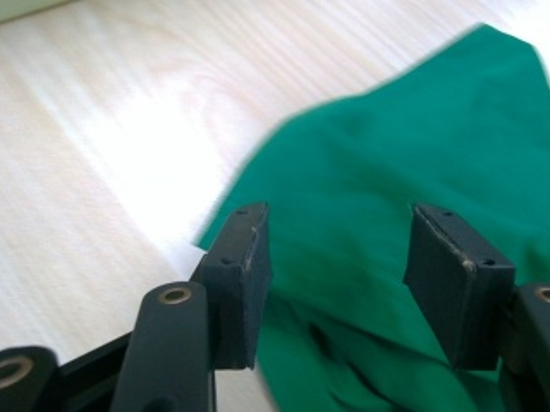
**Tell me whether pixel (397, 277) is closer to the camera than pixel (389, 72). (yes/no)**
Yes

